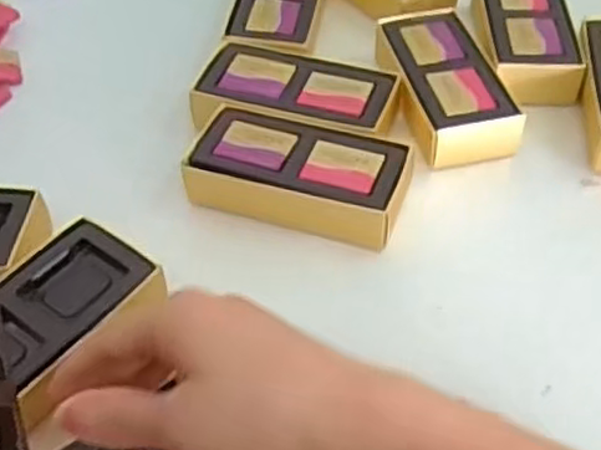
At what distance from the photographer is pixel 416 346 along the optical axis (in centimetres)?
38.9

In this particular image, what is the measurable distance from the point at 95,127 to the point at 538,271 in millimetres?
277

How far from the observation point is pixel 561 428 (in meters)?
0.370

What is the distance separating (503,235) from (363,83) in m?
0.122

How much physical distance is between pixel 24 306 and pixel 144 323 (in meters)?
0.108

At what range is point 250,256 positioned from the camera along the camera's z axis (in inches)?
16.80

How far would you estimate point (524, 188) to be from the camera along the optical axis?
475 mm

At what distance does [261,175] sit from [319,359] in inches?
7.25

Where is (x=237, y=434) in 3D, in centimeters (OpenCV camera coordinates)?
(-2.1, 7.0, 27.7)

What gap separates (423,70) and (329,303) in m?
0.172

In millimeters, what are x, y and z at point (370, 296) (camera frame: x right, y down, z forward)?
(34, 35, 409)

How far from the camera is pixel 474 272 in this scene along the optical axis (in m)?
0.429

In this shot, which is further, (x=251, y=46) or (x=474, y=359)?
(x=251, y=46)

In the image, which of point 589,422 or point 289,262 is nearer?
point 589,422

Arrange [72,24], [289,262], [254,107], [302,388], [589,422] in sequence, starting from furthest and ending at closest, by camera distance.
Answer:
[72,24] → [254,107] → [289,262] → [589,422] → [302,388]

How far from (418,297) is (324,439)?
153 millimetres

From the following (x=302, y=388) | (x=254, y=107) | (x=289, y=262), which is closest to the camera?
(x=302, y=388)

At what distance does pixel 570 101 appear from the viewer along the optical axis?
0.505 metres

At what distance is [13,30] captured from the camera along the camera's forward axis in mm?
581

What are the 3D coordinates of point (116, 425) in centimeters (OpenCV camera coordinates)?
(-6.5, 7.1, 29.6)

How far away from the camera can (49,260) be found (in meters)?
0.404

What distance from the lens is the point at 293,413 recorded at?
0.896 ft

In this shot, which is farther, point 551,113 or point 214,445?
point 551,113
